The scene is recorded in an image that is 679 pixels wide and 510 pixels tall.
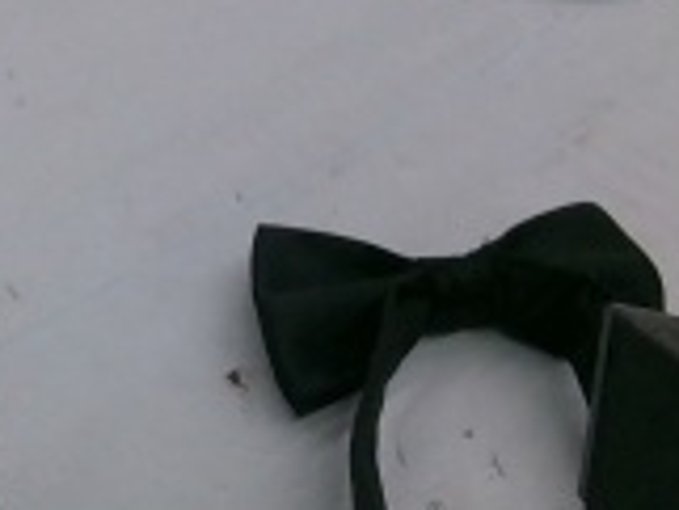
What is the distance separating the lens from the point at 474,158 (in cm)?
27.1

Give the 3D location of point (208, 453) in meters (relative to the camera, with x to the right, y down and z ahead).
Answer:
(-0.028, 0.042, 0.191)

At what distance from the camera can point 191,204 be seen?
0.785 feet

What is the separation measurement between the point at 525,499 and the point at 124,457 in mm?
85

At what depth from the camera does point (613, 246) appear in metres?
0.24

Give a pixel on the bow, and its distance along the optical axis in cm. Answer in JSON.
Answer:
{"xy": [453, 301], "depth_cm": 21.8}

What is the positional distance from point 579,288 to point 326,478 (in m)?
0.07

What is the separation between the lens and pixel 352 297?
208mm

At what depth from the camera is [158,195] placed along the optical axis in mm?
240

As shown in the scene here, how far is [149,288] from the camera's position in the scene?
0.715 ft

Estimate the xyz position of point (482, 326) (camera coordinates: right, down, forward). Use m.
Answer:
(0.033, 0.018, 0.227)

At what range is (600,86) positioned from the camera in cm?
30.4

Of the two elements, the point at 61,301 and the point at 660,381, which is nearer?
the point at 660,381

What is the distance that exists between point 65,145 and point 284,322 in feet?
0.30

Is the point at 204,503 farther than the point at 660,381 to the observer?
Yes

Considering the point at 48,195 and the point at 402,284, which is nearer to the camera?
the point at 402,284

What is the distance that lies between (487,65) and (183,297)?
13.7cm

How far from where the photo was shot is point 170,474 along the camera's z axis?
7.31 inches
